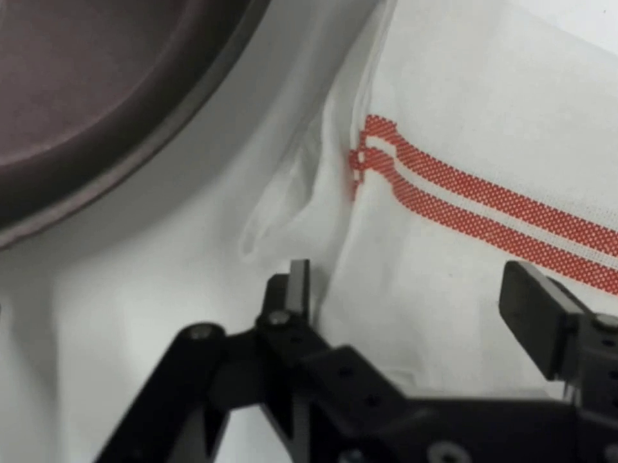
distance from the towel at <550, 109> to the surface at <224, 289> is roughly 16.4 cm
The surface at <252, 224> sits 21.1 cm from the camera.
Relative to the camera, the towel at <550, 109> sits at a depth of 20.6 cm.
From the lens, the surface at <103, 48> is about 20.6 cm away.
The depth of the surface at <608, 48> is 21.3 cm.
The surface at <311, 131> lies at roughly 21.1 cm from the camera.
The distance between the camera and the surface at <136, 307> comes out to 21.0 cm.
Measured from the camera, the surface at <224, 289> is 21.1 cm away.
